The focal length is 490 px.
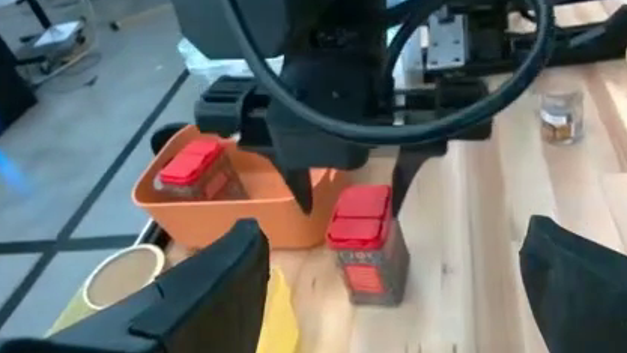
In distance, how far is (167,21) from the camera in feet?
14.364

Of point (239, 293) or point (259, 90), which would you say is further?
point (259, 90)

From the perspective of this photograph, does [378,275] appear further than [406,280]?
No

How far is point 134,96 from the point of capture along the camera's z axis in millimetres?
3245

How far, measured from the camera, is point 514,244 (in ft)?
1.388

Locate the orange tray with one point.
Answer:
(253, 190)

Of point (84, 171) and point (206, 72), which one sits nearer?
point (206, 72)

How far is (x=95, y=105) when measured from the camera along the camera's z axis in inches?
129.75

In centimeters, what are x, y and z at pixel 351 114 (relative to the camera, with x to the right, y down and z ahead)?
(1.9, -3.0, 23.8)

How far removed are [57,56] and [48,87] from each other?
1.349 ft

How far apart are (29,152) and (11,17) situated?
8.507 feet

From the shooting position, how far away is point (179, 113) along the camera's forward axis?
285.0 cm

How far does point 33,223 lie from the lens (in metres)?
2.351

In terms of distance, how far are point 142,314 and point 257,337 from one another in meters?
0.035

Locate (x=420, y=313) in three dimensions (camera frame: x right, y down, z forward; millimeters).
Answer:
(89, 113, 400)

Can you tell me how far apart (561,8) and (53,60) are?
164.53 inches

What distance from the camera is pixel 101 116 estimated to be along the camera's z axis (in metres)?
3.138

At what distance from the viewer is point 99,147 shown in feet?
9.176
